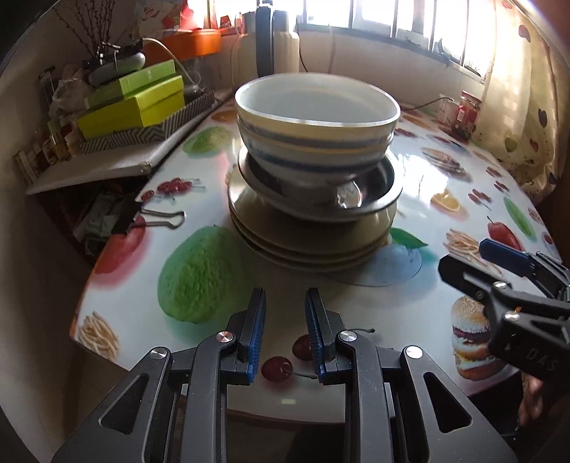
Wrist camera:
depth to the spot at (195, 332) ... 13.5 cm.
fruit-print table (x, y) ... (200, 313)
